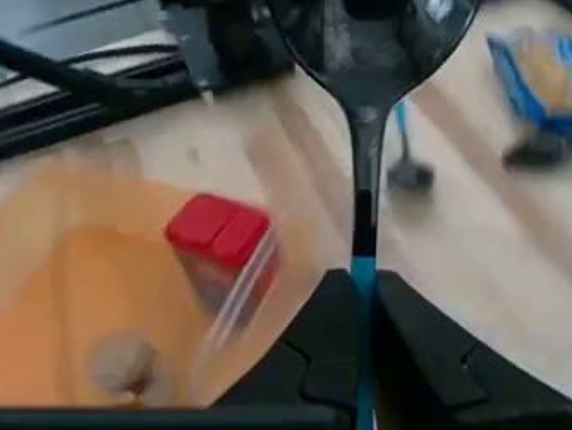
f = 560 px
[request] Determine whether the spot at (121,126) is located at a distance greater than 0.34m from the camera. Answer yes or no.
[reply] Yes.
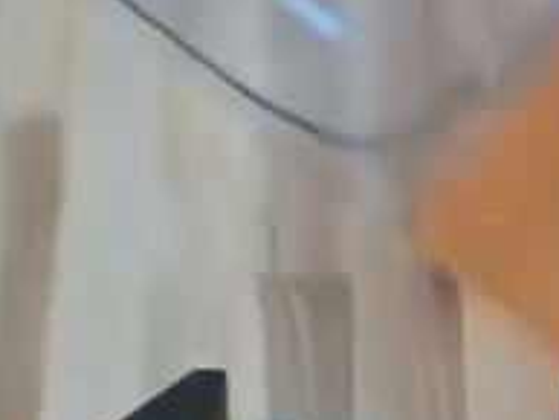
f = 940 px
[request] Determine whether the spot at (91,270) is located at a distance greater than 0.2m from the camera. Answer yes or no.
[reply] Yes.
